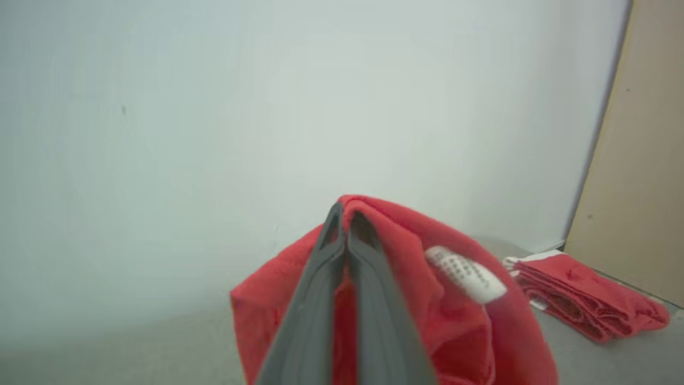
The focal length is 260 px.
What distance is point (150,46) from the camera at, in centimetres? Looks like 33.2 cm.
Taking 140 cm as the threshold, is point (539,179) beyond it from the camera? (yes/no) No
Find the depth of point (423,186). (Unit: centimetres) It's 63.4 cm away.
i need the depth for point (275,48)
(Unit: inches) It's about 15.9 in away.
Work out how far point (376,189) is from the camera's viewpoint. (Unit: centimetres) 57.3 cm or so.
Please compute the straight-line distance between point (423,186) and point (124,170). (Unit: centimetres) Close to 58.4 cm.
